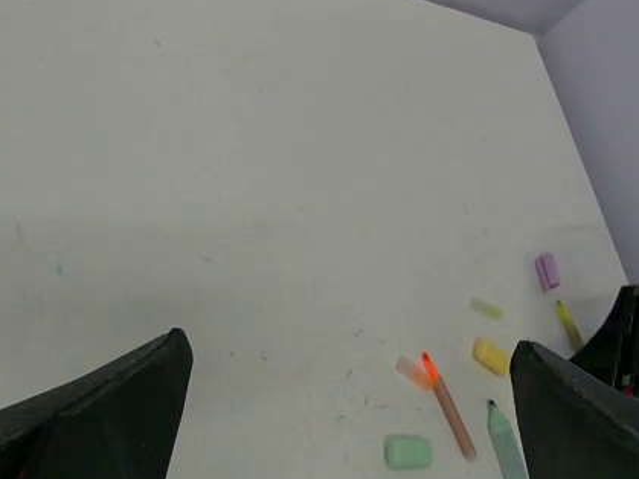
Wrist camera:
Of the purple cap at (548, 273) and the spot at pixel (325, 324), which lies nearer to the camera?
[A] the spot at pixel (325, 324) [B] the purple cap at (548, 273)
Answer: A
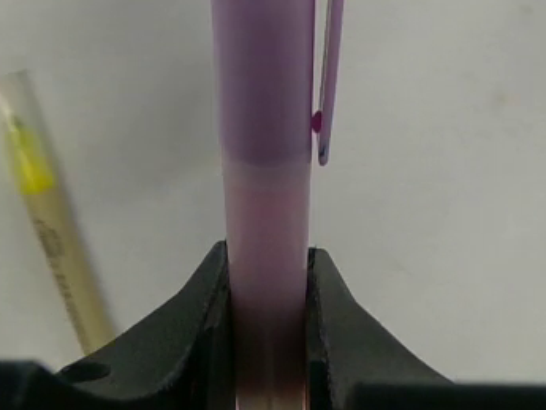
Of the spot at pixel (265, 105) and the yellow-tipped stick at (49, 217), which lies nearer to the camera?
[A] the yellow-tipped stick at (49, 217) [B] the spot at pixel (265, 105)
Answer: B
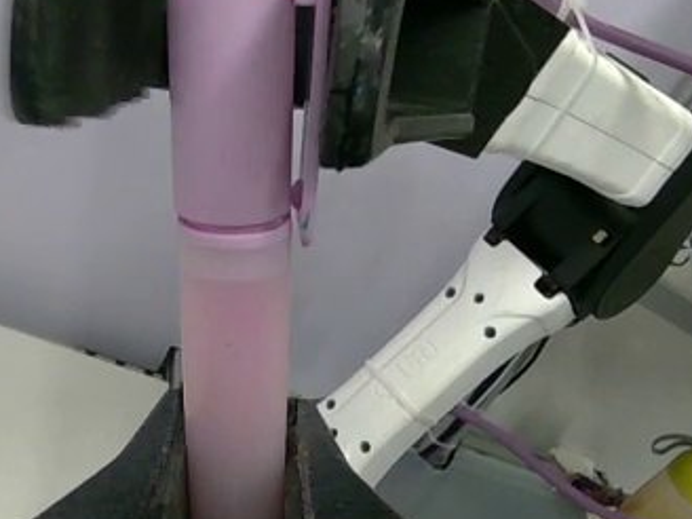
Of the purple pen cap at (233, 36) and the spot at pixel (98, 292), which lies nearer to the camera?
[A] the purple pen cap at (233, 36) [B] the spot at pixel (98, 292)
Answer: A
